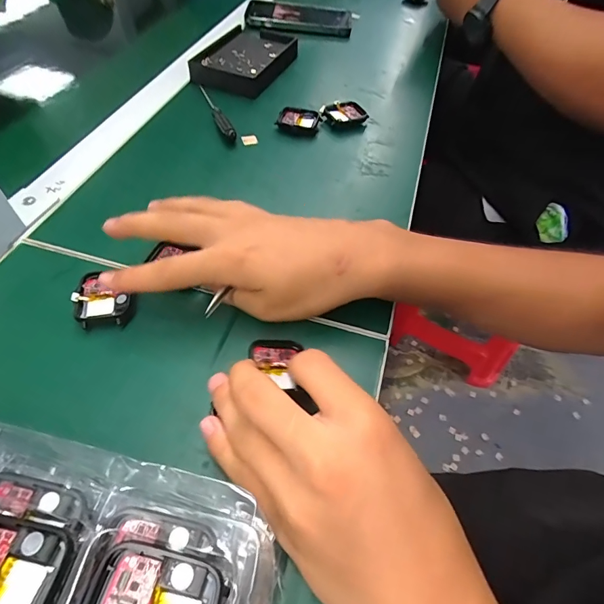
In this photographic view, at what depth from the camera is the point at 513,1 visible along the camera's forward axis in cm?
47.3

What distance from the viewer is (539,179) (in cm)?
58.0

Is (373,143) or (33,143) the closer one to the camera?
(373,143)

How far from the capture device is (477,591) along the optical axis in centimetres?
16.1

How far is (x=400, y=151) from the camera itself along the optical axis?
1.364ft

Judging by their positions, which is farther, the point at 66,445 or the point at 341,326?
the point at 341,326

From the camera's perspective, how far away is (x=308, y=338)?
0.277 metres

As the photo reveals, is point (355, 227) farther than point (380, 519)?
Yes

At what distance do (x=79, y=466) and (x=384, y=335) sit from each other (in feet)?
0.637

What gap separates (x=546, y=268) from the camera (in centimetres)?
29.9

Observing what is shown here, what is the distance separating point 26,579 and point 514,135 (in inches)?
26.68

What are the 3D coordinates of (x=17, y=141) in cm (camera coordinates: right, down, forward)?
(-78.8, -44.5, 107.8)

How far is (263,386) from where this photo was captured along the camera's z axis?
18.5 centimetres

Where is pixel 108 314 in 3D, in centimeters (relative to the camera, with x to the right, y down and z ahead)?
(-13.3, 0.9, 26.6)

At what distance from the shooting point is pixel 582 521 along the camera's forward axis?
0.312 m

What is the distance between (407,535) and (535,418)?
1087 millimetres

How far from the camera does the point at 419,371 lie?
1095mm

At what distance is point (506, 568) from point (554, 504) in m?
0.068

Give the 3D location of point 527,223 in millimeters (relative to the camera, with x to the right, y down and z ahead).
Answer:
(349, -122, 603)

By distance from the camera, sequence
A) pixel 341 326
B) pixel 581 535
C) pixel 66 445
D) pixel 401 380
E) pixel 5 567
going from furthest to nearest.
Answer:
pixel 401 380 > pixel 581 535 > pixel 341 326 > pixel 66 445 > pixel 5 567

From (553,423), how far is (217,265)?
3.790 ft

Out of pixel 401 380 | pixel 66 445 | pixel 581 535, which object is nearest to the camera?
pixel 66 445

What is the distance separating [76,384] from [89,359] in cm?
1.7
